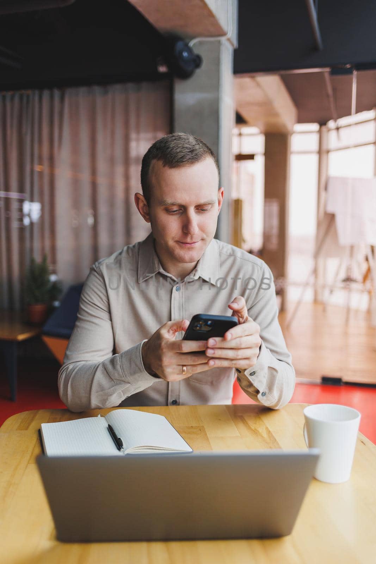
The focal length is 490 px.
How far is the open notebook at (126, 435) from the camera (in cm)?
113.9
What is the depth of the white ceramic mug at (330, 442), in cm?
100.3
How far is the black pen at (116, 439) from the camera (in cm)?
109.3
